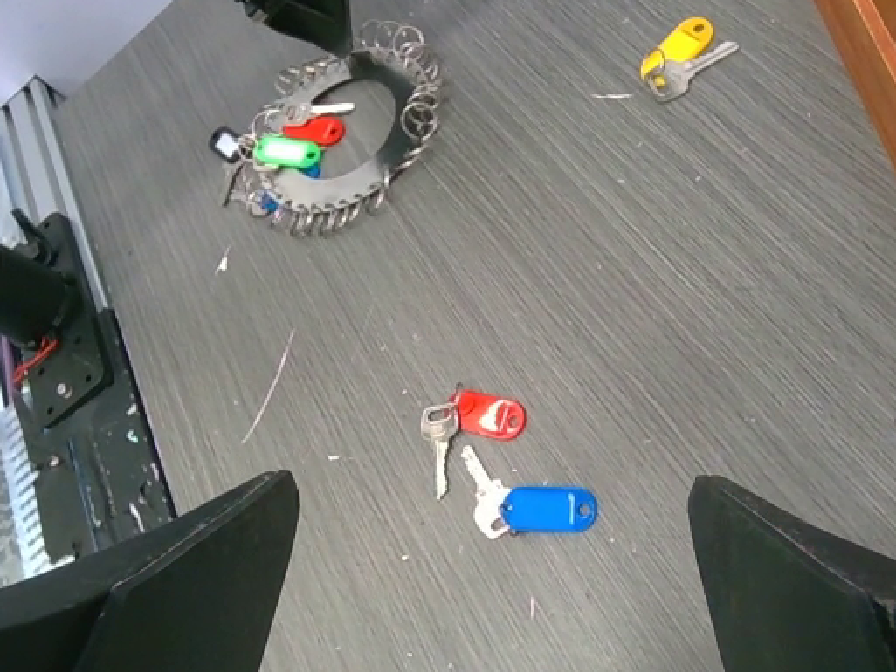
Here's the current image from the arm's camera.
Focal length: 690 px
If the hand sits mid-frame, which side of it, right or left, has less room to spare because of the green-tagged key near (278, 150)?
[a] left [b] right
[a] left
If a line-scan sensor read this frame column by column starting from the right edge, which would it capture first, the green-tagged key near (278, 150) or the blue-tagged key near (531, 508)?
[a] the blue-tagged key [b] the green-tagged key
[a] the blue-tagged key
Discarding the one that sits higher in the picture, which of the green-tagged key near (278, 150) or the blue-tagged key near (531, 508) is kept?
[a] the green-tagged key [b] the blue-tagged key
[b] the blue-tagged key
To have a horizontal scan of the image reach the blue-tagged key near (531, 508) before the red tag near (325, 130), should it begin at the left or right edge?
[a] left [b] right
[b] right
